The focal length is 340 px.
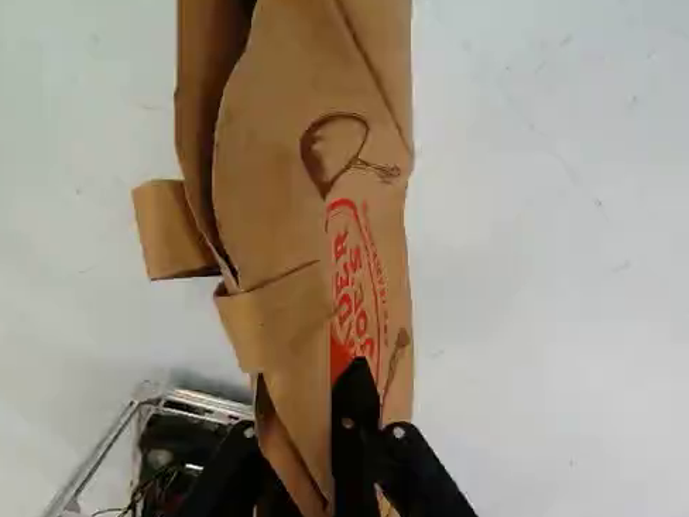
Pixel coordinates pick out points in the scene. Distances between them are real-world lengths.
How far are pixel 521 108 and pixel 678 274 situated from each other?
0.433m

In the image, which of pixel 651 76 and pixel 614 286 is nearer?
pixel 651 76

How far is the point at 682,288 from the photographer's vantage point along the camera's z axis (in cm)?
64.0

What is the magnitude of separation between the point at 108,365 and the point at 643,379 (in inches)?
43.32

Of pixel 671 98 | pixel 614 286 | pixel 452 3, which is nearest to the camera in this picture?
pixel 452 3

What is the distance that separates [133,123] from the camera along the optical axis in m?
0.509

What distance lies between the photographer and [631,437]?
29.76 inches

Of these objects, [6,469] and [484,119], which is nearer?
[484,119]

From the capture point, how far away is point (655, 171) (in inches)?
22.45

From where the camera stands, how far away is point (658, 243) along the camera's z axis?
0.610m

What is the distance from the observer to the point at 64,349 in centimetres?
61.9

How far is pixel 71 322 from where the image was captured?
604 millimetres

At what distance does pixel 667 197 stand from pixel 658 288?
17.1 cm

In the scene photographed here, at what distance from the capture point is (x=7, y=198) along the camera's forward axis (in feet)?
1.735

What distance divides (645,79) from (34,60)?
0.883 metres

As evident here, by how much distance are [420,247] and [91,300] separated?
610mm

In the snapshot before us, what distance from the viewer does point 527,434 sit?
2.435ft

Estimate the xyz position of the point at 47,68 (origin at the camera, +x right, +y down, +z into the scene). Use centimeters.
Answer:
(-43.1, -27.6, 47.8)

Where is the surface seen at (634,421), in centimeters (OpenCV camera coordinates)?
(64.0, 36.1, 74.1)

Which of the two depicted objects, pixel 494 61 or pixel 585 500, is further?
pixel 585 500

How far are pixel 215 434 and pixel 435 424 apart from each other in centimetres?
46.5

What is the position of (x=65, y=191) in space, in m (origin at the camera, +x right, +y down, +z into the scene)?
(-0.458, -0.110, 0.533)

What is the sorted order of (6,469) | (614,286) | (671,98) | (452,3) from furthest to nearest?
(6,469)
(614,286)
(671,98)
(452,3)
